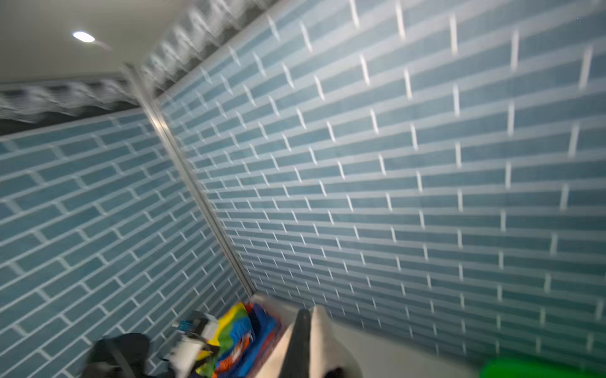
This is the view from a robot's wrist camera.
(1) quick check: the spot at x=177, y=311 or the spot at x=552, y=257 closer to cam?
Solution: spot at x=552, y=257
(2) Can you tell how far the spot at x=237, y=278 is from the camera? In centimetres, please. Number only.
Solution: 102.5
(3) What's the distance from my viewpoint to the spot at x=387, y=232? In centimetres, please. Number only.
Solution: 52.9
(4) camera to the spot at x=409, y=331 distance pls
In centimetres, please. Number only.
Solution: 63.1
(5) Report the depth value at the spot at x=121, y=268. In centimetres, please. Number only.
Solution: 68.5
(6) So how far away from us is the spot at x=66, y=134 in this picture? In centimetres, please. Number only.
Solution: 61.3
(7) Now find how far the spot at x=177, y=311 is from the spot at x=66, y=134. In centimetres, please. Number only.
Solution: 64.8
